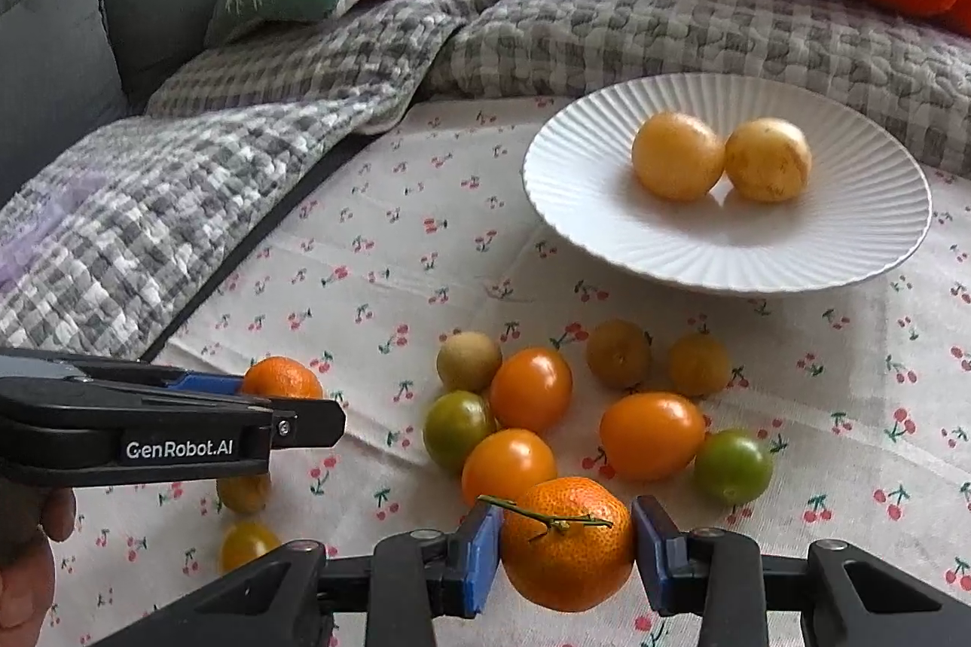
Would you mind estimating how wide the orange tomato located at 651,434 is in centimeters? 3.8 cm
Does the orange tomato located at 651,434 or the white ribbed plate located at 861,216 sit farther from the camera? The white ribbed plate
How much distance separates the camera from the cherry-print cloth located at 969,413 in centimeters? 20.5 cm
